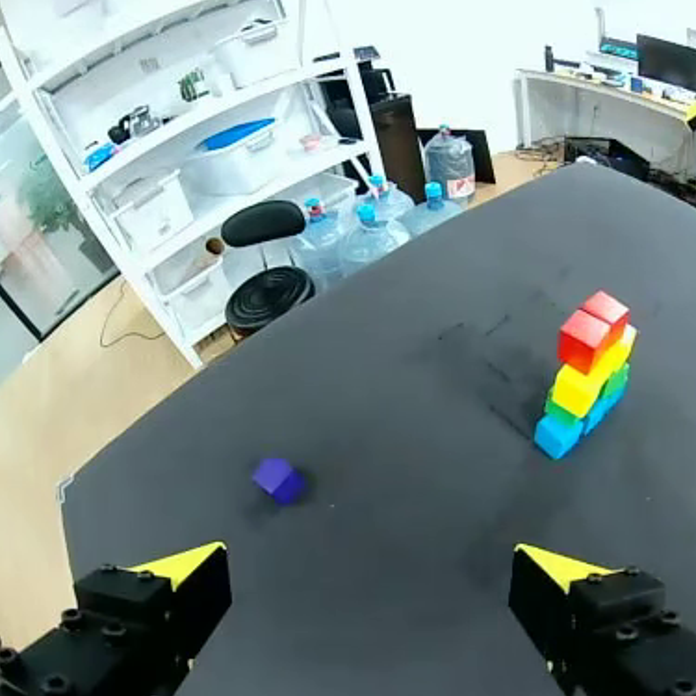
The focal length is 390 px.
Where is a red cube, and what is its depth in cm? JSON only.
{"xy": [585, 335], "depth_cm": 24.1}
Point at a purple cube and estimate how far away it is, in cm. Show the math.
Position in the image: (277, 477)
Edge pixels: (261, 462), (298, 498)
Size in pixels = sqrt((298 - 261)^2 + (498 - 462)^2) = 52 px
Physical size: about 4.7 cm
Distance from the camera = focal length * physical size / size in pixels = 390 * 4.7 / 52 = 35.2 cm
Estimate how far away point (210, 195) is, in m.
1.359
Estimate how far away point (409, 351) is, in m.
0.421
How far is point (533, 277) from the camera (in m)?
0.454
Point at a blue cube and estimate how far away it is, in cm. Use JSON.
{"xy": [557, 437], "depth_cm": 29.8}
